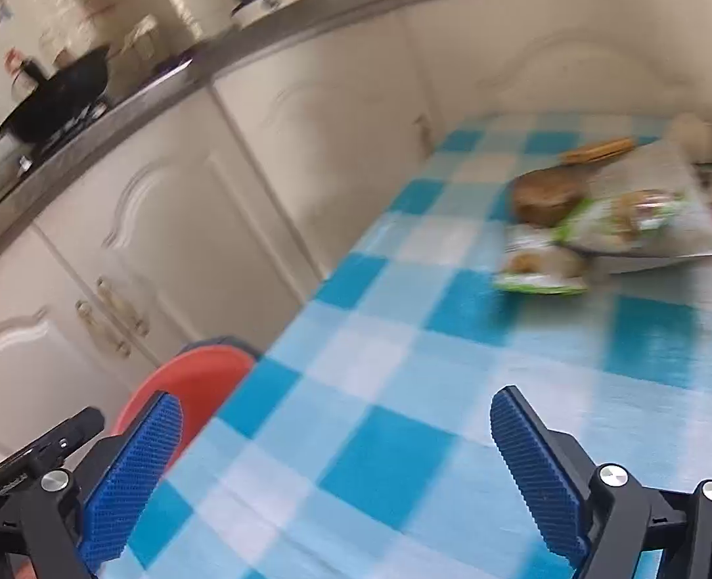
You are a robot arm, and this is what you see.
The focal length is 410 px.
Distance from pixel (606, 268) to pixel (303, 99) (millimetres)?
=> It comes to 531 millimetres.
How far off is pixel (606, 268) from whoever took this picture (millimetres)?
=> Approximately 218 millimetres.
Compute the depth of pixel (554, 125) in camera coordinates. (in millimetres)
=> That's 387 millimetres.
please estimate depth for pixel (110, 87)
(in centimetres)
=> It's roughly 87.3 centimetres from the lens.
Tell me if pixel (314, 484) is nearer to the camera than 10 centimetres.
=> No.
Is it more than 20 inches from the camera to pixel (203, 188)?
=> Yes.
